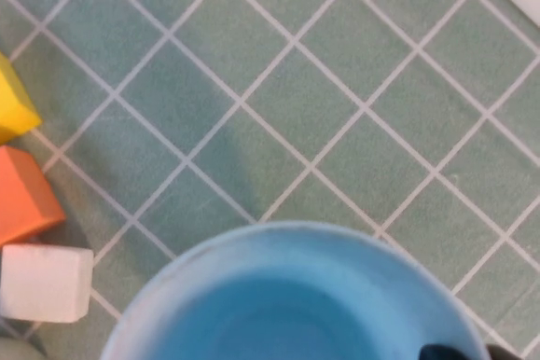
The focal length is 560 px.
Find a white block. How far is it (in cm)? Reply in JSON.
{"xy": [44, 283], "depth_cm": 24.8}
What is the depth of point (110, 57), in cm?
27.9
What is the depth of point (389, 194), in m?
0.280
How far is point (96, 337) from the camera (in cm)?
27.7
